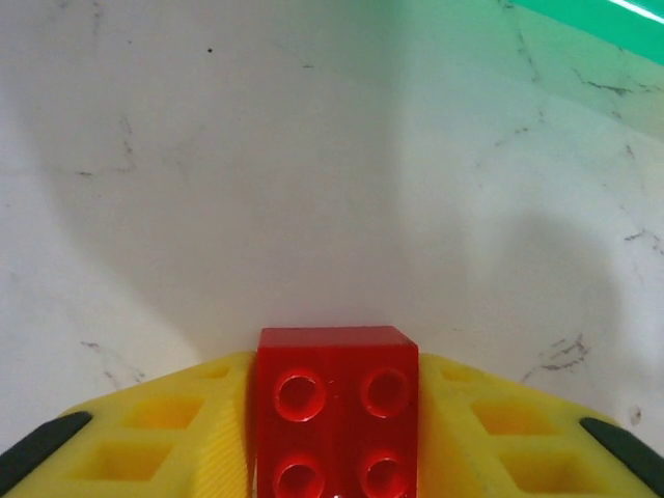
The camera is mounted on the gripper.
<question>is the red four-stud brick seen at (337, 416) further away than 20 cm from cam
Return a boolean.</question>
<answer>False</answer>
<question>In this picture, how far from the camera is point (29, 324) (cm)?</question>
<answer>Approximately 8.8 cm.</answer>
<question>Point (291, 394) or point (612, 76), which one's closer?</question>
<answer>Point (291, 394).</answer>
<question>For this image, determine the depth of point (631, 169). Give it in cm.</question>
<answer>Approximately 10.7 cm.</answer>
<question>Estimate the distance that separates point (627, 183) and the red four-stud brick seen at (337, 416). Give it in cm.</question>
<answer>Approximately 9.6 cm.</answer>
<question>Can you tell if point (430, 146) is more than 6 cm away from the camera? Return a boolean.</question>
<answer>True</answer>
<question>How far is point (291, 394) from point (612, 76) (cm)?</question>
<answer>Approximately 11.3 cm.</answer>
